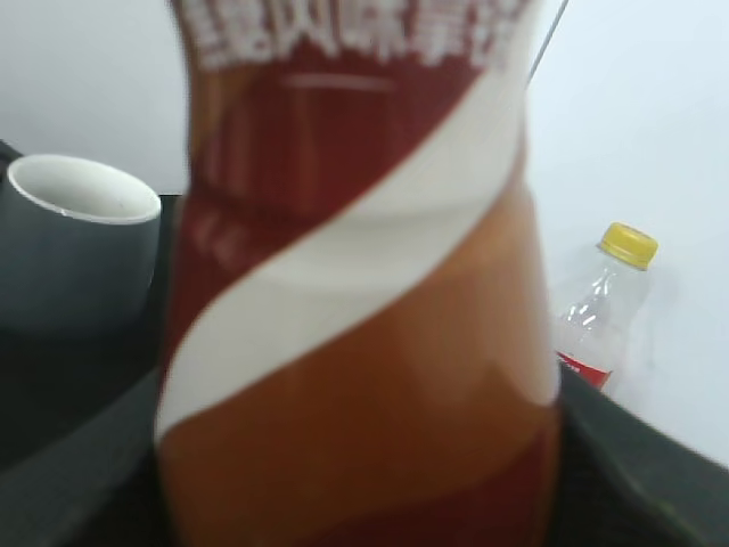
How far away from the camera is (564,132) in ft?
1.20

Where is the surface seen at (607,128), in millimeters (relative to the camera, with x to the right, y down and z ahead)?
(149, -77, 349)

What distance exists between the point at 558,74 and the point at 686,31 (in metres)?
0.07

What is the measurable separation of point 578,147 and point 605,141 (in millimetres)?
17

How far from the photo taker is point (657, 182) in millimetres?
337

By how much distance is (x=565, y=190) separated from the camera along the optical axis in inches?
14.58

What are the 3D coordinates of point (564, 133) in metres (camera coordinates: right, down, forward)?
(0.128, -0.077, 0.364)

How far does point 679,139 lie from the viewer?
0.33m

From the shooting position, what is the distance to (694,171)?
325mm

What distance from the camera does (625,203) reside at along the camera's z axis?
1.146ft

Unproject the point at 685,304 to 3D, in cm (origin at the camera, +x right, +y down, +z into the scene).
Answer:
(18.9, 3.1, 33.5)

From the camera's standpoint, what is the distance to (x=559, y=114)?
36.4 centimetres

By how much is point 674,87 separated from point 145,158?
0.50 m

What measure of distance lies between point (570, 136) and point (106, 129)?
0.46 m

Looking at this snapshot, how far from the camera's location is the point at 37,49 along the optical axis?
0.54 m

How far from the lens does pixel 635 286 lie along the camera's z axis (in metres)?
0.33

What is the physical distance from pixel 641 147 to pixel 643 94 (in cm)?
3.1
